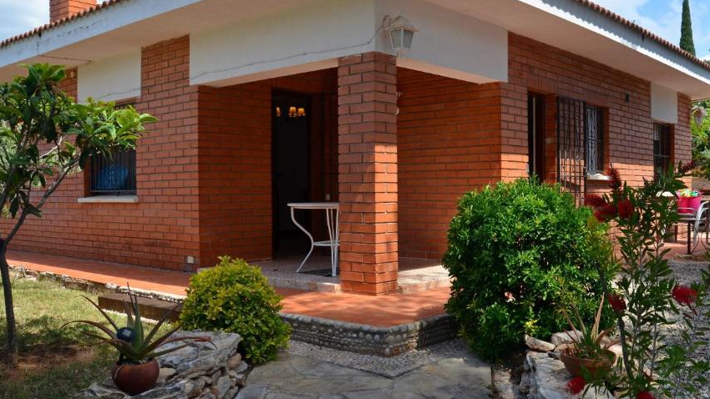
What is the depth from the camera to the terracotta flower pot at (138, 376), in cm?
324.4
